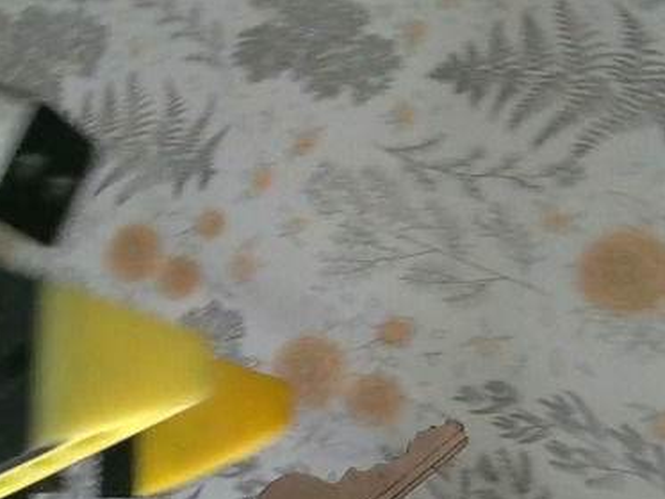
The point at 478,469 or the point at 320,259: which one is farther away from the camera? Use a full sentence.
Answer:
Between the point at 478,469 and the point at 320,259, the greater distance from the camera belongs to the point at 320,259.
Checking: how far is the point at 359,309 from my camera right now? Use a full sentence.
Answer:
The camera sees the point at 359,309 at a depth of 0.395 m.
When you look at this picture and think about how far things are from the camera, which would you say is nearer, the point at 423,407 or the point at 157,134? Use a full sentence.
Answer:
In the depth comparison of the point at 423,407 and the point at 157,134, the closer one is the point at 423,407.
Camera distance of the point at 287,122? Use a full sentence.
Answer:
The point at 287,122 appears at a camera distance of 0.451 m.
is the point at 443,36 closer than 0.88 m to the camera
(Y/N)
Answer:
Y
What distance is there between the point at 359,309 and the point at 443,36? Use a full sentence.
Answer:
Taking depth into account, the point at 359,309 and the point at 443,36 are 0.179 m apart.
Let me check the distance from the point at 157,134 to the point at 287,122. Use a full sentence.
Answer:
The vector from the point at 157,134 to the point at 287,122 has a length of 0.095 m.
